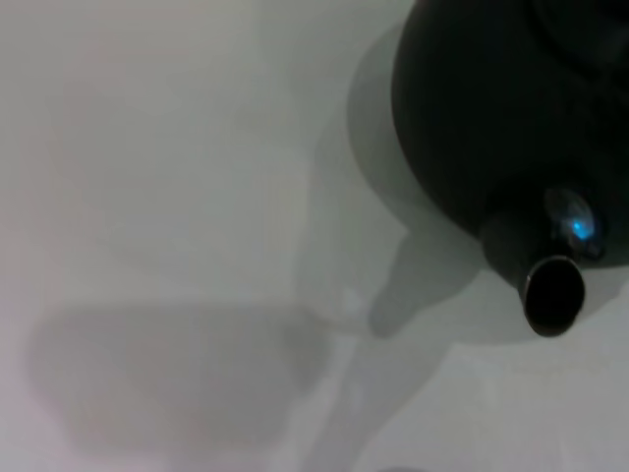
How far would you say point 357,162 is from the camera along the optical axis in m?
0.263

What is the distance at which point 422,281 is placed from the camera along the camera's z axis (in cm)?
24.1

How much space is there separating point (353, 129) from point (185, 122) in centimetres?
7.5

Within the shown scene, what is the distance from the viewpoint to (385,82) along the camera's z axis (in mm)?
280

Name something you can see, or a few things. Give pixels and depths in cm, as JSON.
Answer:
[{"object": "spout", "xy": [550, 292], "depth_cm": 15.7}]

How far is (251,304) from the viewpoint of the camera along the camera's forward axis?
0.235 metres

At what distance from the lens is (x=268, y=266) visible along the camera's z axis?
0.241 meters

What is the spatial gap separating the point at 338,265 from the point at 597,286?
10.4cm

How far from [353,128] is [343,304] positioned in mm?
83

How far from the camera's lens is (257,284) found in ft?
0.782

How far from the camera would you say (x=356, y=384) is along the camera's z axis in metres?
0.224

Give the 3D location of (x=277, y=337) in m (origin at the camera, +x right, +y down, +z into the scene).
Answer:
(-0.012, 0.038, 0.230)

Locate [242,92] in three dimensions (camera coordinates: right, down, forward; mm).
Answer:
(-30, -67, 275)

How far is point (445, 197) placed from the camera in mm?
216

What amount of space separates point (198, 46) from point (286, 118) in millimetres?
57
